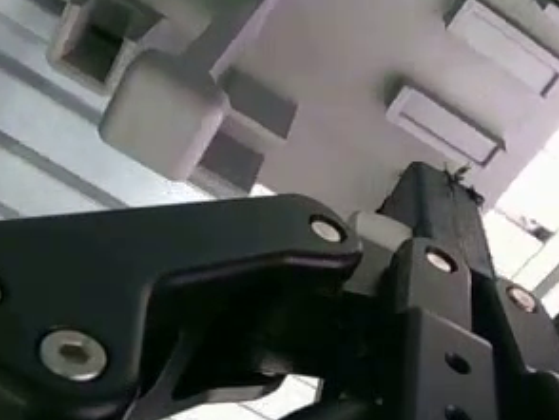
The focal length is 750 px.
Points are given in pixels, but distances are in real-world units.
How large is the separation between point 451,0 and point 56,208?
0.233 m

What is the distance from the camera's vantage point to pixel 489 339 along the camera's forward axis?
113 millimetres

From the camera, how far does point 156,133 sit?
222mm

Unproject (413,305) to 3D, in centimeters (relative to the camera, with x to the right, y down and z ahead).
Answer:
(1.8, 1.3, 10.0)

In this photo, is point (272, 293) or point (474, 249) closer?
point (272, 293)

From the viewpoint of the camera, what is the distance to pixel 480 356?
0.094m

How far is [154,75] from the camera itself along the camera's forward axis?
216 millimetres

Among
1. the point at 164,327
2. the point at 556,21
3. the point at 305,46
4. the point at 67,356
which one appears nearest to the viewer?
the point at 67,356

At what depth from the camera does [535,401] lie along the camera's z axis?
0.096 m

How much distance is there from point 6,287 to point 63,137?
330 mm

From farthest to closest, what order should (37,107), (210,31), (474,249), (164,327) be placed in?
1. (37,107)
2. (210,31)
3. (474,249)
4. (164,327)

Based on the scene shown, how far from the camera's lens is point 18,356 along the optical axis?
0.071m

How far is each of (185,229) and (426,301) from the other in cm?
3.4

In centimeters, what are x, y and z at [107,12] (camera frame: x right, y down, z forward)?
(-7.3, -8.5, 34.1)

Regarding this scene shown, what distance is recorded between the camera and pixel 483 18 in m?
0.316

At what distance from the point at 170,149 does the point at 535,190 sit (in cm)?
21.6

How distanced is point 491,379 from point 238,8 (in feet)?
0.737

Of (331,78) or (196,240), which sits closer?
(196,240)

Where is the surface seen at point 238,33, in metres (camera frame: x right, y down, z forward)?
(-0.013, -0.061, 0.269)

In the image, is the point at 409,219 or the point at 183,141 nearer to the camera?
the point at 409,219

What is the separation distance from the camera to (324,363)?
0.368 ft

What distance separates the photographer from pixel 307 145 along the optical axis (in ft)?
1.212

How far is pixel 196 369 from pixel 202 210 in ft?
0.072
